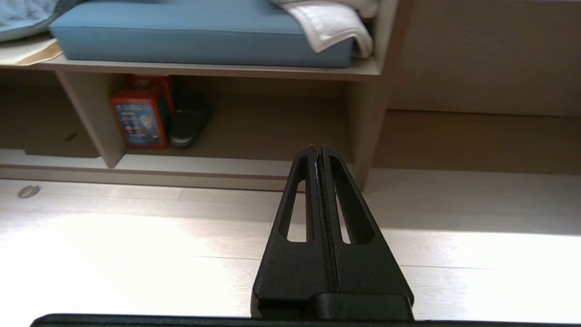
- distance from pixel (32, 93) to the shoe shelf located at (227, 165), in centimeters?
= 100.1
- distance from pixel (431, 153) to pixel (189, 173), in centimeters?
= 89.1
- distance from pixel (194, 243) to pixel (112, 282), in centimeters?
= 22.1
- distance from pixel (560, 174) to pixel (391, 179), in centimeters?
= 63.1
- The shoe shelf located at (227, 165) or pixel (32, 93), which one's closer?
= shoe shelf located at (227, 165)
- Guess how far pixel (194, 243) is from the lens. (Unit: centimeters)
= 84.5
